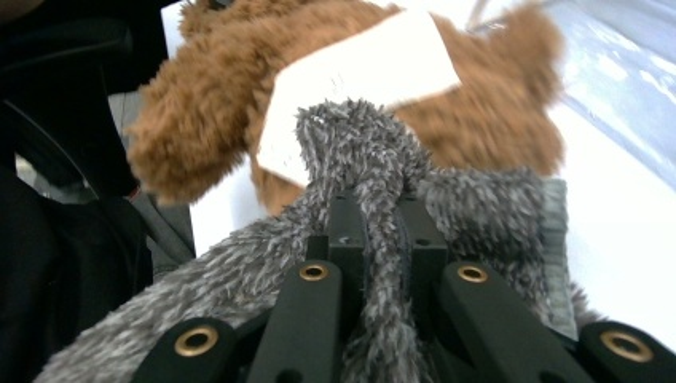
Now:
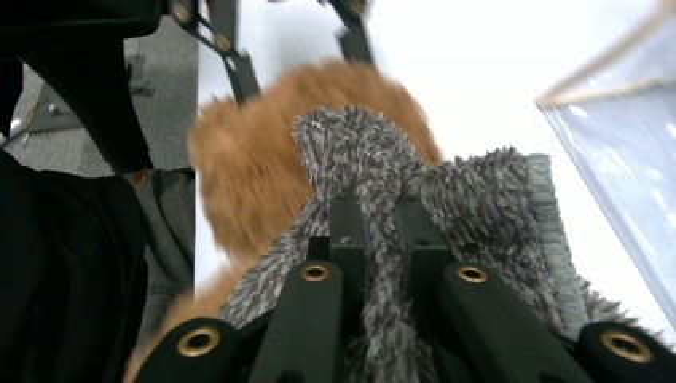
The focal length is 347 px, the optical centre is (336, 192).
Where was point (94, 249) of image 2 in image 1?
[98, 240]
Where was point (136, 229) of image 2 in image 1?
[136, 227]
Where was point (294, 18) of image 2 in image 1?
hidden
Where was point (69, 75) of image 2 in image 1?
[57, 112]
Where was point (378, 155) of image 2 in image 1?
moved
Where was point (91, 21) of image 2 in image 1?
[72, 51]
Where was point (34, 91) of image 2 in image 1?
hidden
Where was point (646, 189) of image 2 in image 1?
[572, 63]
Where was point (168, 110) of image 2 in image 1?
hidden
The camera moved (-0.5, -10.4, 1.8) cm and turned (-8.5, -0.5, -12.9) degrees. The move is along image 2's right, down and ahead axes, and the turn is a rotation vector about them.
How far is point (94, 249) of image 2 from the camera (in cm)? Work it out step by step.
Same point in image 1: (98, 240)
Lens distortion: small
Corrected for the turn = (98, 240) rotated by (8.5, 0.5, 12.9) degrees = (103, 135)
Shift in y = 135 − 249 = -114 px
Pixels from centre = 135 − 192 = -57 px
Depth = (focal length × move down − pixels from centre × move ahead) ÷ shift = (347 × (-10.4) − (-57) × 1.8) ÷ (-114) = (-3608.8 − (-102.6)) ÷ (-114) = -3506.2 ÷ (-114) = 30.8 cm
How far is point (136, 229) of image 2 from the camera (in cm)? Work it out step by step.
Same point in image 1: (136, 227)
Lens distortion: small
Corrected for the turn = (136, 227) rotated by (8.5, 0.5, 12.9) degrees = (142, 131)
Shift in y = 131 − 229 = -98 px
Pixels from centre = 131 − 192 = -61 px
Depth = (focal length × move down − pixels from centre × move ahead) ÷ shift = (347 × (-10.4) − (-61) × 1.8) ÷ (-98) = (-3608.8 − (-109.8)) ÷ (-98) = -3499 ÷ (-98) = 35.7 cm
